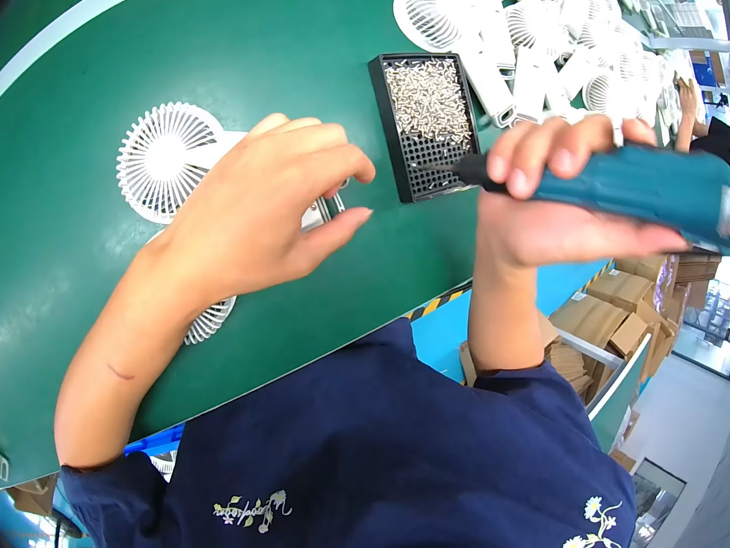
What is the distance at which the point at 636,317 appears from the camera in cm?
131.4

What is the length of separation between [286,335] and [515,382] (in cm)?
24.1

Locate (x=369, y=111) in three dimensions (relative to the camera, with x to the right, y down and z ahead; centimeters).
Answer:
(0.1, -14.3, 24.6)

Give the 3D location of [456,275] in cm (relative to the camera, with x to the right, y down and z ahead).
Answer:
(9.8, 0.2, 32.6)

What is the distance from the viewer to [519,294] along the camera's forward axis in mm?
216

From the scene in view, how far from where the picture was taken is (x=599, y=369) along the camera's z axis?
1295 mm

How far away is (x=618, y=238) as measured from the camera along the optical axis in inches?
4.66

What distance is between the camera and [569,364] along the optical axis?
1028 mm

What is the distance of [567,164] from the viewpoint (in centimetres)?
12.0

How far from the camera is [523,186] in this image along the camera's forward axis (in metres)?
0.142

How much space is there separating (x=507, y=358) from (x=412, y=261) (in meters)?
0.146

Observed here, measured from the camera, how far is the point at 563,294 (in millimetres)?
1603

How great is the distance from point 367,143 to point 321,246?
12.4 cm

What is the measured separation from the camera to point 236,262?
151mm

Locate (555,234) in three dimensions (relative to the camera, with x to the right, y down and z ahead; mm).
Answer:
(101, -21, 142)

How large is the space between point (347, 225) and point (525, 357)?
0.788ft
